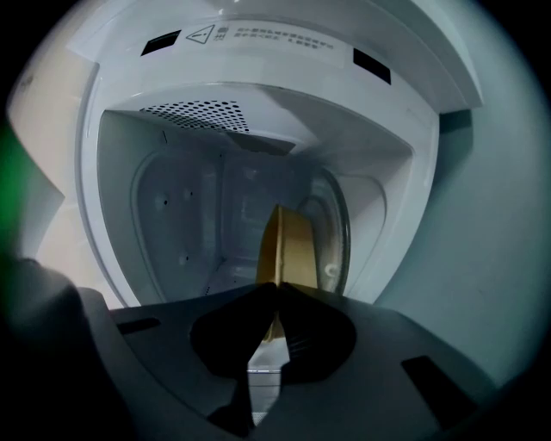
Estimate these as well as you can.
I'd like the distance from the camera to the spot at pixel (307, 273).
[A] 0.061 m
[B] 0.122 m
[B] 0.122 m
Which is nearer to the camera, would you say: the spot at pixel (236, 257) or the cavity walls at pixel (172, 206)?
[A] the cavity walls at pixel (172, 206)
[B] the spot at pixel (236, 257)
[A] the cavity walls at pixel (172, 206)
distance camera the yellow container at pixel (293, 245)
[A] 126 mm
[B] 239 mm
[A] 126 mm
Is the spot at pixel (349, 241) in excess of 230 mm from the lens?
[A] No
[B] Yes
[A] No
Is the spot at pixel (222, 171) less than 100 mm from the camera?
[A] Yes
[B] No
[B] No
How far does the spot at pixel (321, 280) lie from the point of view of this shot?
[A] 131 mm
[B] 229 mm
[A] 131 mm
